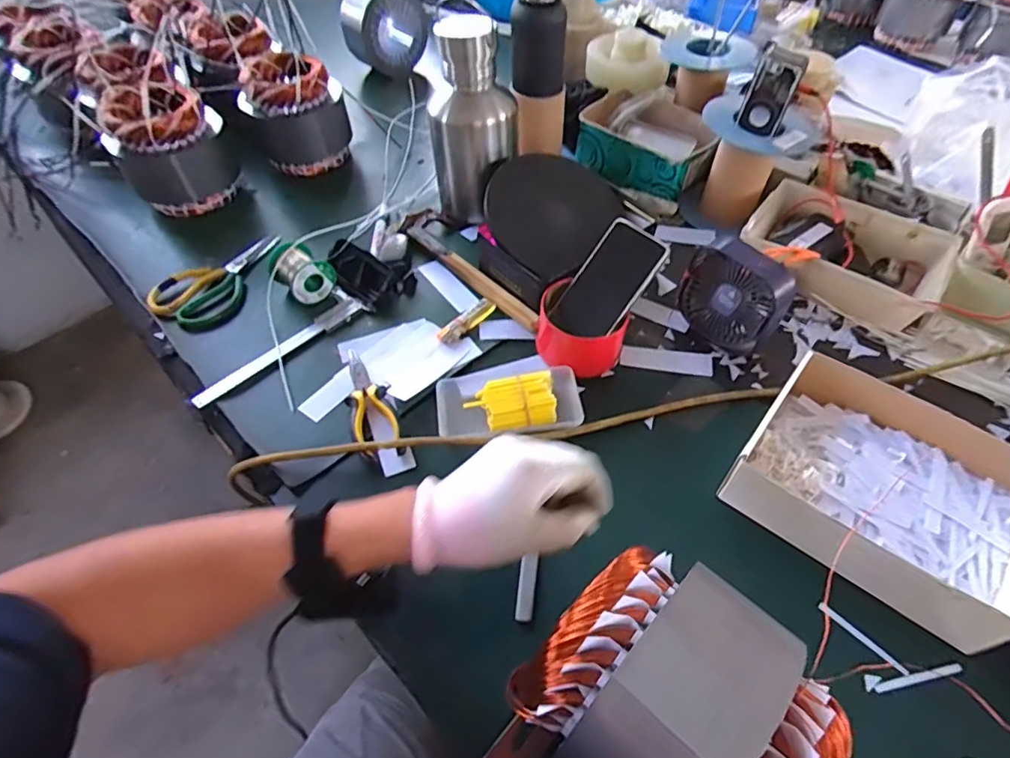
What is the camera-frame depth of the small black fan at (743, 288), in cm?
64.7
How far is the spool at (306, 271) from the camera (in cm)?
68.8
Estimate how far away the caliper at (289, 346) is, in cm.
65.7
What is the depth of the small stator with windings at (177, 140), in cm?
80.5
